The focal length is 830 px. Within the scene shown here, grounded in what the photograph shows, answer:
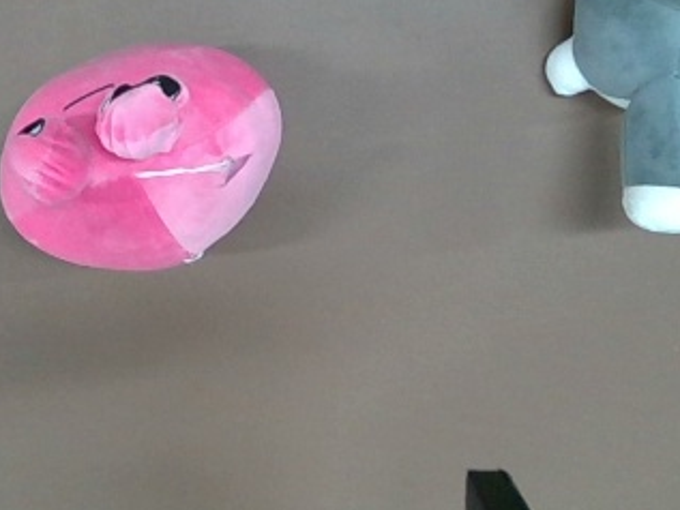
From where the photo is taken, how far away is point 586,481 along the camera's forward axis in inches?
27.94

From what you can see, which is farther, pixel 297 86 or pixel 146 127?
pixel 297 86

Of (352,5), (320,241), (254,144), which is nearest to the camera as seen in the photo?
(254,144)

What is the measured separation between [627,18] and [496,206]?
6.80 inches

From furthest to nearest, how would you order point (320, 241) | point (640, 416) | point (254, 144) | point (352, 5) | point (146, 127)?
point (640, 416), point (320, 241), point (352, 5), point (254, 144), point (146, 127)

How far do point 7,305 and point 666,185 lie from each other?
485 millimetres

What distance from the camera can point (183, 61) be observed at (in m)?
0.495

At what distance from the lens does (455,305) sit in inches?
26.14

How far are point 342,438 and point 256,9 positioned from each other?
1.135ft

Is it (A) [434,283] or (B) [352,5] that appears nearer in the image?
(B) [352,5]

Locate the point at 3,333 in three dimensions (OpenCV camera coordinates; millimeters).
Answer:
(-268, 62, 647)

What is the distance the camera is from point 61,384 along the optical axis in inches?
26.04

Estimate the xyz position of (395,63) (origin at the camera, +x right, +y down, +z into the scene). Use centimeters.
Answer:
(4.1, -14.3, 61.2)

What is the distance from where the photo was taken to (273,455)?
0.688 meters

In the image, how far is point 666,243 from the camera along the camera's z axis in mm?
661

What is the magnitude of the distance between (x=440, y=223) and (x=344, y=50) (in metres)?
0.152

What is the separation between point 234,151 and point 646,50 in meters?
0.271

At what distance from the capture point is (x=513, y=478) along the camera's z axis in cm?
70.5

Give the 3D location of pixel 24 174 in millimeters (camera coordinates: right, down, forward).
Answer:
(-165, -42, 421)

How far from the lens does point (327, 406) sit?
679 mm

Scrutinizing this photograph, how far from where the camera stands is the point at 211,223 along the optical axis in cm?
51.4

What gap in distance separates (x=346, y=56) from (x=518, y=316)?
9.58 inches
